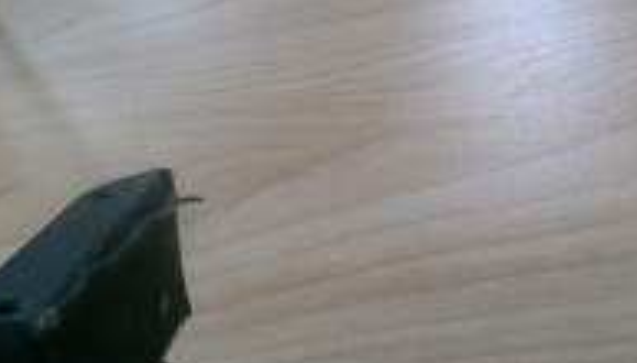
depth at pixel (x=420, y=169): 18.7cm
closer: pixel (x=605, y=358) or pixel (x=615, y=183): Pixel (x=605, y=358)
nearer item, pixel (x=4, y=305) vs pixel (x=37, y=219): Pixel (x=4, y=305)
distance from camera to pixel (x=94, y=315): 7.5cm
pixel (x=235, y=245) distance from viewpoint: 18.4cm
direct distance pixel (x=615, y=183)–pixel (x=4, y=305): 14.2cm
